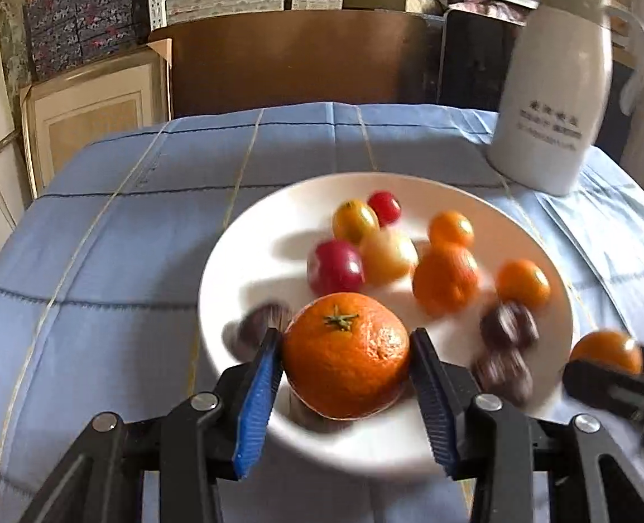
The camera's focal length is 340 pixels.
camera-to-spot at pixel [606, 134] distance (cm): 103.4
the spot at pixel [178, 251] camera range (cm): 28.7
depth reading for the spot at pixel [76, 147] (cm): 93.3
camera depth of the spot at pixel [85, 124] (cm): 89.8
